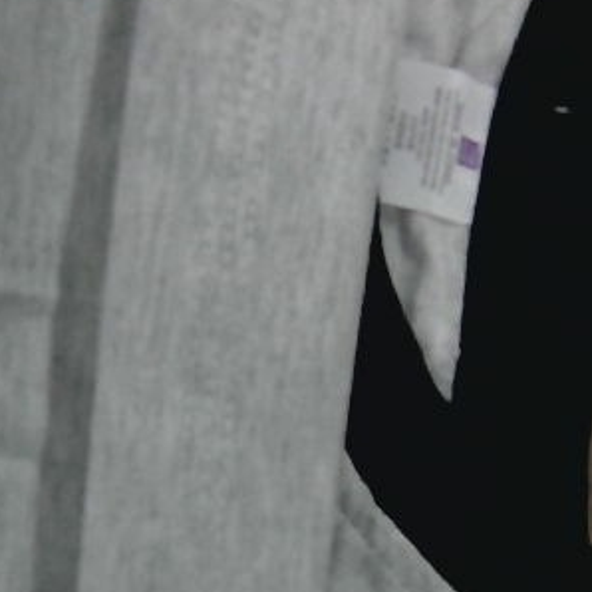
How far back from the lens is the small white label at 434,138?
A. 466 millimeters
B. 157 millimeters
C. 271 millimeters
B.
